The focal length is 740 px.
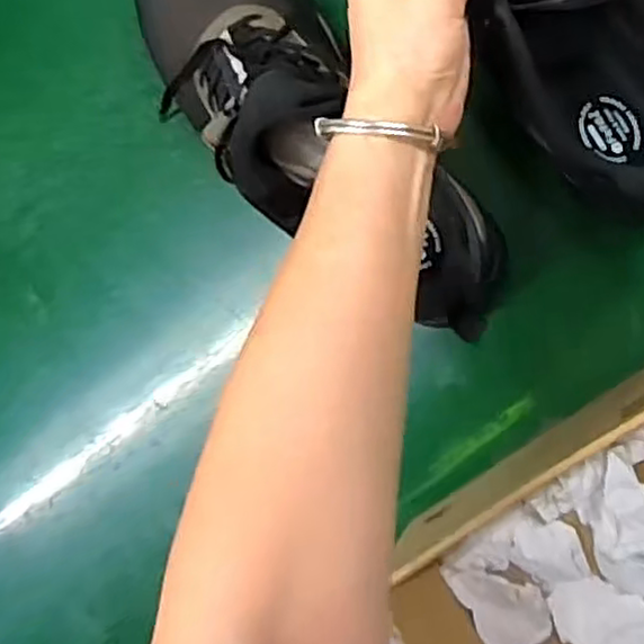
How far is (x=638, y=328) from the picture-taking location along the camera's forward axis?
463 millimetres

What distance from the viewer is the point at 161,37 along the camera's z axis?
18.38 inches

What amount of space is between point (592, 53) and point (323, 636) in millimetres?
338

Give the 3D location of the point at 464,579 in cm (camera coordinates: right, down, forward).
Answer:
(9.4, 15.9, 48.3)

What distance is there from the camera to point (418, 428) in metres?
0.52

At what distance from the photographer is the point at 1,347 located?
60.4 cm

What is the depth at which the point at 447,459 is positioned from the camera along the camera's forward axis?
51.6 centimetres

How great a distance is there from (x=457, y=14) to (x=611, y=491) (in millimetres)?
296

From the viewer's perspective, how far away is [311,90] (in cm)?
36.9

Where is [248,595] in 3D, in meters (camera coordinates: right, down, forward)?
(-0.019, 0.083, 0.254)

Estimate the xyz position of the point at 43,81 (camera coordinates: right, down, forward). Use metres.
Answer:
(-0.193, -0.176, 0.567)

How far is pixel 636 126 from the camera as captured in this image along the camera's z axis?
411mm

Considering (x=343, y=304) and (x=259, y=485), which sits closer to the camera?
(x=259, y=485)

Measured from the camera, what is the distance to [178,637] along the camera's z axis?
26.0cm

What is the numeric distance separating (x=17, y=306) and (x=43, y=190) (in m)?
0.08

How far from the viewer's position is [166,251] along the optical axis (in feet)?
1.87

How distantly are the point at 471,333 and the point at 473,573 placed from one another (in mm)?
183

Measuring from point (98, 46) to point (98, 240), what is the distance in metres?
0.14

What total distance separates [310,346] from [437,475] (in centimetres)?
26.3
